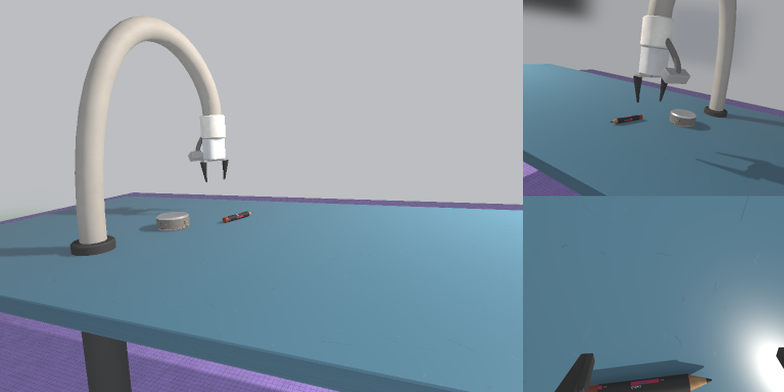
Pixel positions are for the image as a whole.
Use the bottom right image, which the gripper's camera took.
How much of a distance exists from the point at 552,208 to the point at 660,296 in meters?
0.096

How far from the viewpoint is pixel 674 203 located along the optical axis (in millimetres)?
158

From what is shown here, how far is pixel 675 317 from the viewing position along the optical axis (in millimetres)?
201

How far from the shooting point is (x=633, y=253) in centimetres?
17.4

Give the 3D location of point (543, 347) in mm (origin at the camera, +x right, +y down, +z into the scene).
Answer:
(-94, 45, 212)

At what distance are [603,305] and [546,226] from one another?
0.069 meters

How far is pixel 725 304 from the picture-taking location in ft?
0.644

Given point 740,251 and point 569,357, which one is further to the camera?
point 569,357

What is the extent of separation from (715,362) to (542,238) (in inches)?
6.90

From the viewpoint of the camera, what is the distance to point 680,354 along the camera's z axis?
220 millimetres

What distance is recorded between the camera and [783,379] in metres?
0.240

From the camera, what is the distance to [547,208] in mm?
157

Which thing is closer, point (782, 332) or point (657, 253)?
point (657, 253)

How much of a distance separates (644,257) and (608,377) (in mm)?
124

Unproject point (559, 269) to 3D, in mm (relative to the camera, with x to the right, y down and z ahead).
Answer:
(-67, -18, 178)

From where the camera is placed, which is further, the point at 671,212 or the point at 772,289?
the point at 772,289

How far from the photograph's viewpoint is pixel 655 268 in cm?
18.0
